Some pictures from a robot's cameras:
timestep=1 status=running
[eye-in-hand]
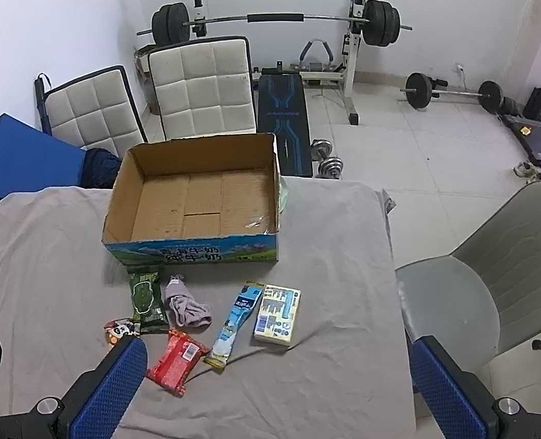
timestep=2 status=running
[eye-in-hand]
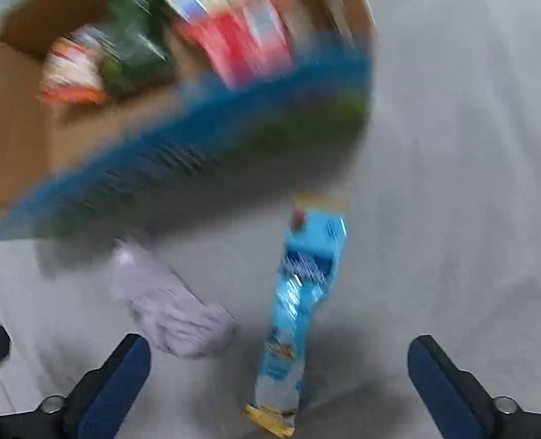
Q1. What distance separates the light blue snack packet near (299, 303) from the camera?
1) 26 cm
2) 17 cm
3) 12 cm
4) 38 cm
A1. 2)

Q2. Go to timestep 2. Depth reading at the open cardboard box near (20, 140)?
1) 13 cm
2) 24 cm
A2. 2)

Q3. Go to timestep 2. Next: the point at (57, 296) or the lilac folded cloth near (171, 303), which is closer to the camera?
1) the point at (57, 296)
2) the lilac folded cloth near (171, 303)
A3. 2)

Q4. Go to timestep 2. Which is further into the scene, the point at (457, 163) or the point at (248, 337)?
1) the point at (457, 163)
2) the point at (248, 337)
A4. 2)

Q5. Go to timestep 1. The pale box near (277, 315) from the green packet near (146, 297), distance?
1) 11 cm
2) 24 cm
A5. 2)

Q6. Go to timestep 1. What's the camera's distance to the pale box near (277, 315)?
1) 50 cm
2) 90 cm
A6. 1)

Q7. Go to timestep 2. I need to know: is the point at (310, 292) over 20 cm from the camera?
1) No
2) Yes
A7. 1)

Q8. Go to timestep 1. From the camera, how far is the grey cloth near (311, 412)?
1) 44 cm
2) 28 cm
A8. 1)

